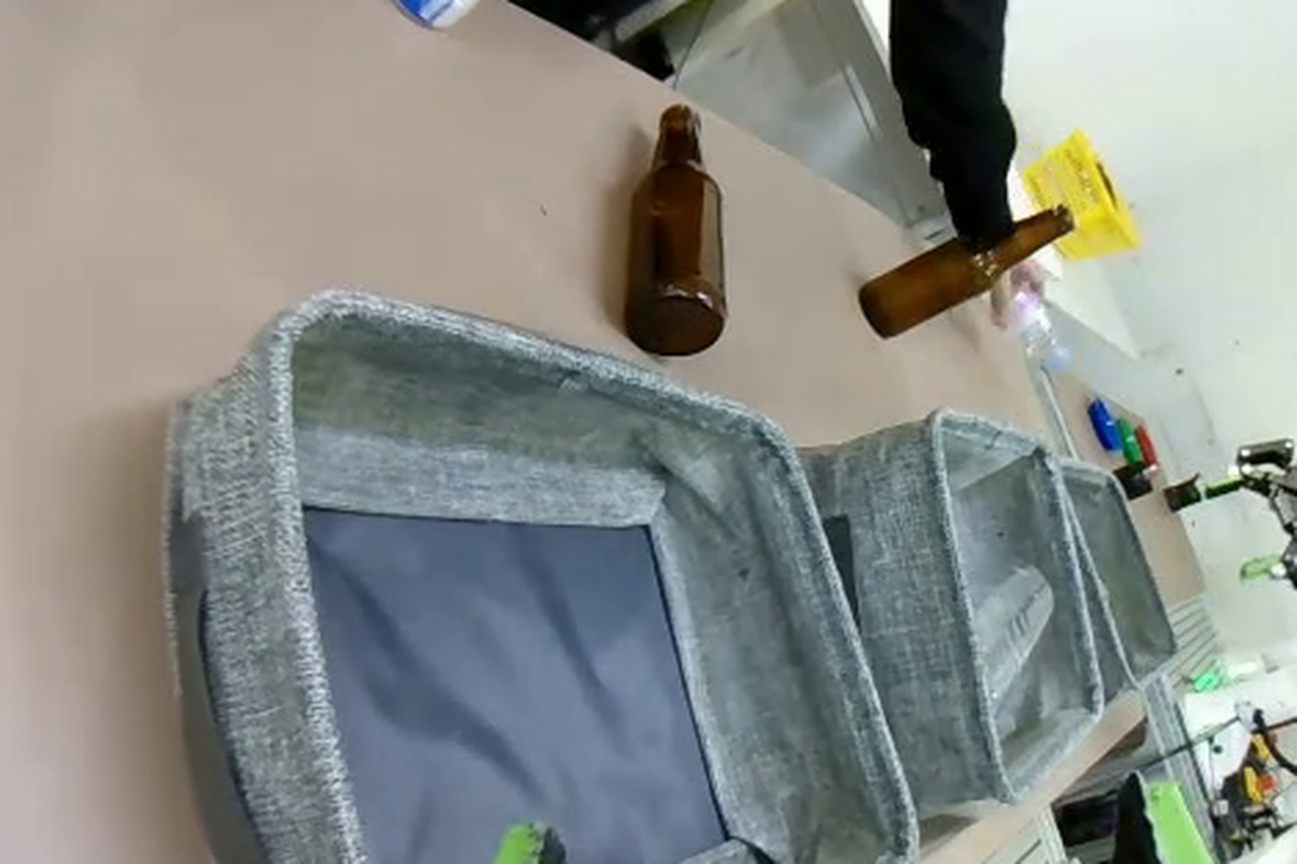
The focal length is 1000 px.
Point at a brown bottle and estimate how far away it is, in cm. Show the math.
Pixel: (677, 208)
Edges: (630, 230), (718, 230)
Size in pixels = 718 - 630 = 88 px
Real size ≈ 4.9 cm
Depth = focal length × real size / size in pixels = 1000 × 4.9 / 88 = 55.7 cm
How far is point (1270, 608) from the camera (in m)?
3.097
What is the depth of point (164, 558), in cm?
26.7
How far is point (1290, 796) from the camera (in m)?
2.369
